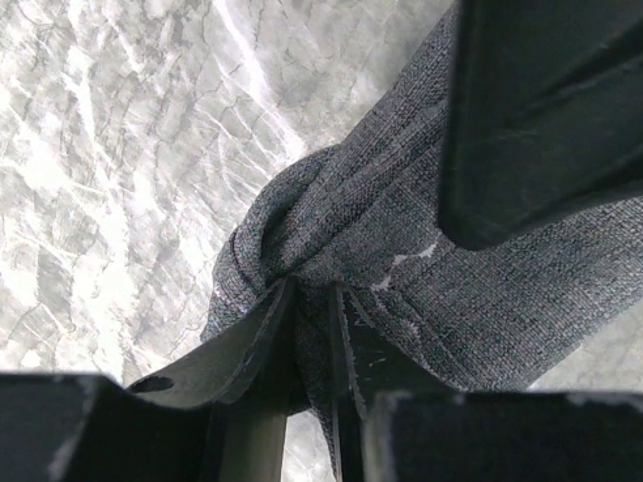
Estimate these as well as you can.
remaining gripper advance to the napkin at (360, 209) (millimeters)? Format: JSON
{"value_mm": 11}
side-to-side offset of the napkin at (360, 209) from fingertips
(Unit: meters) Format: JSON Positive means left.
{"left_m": -0.013}
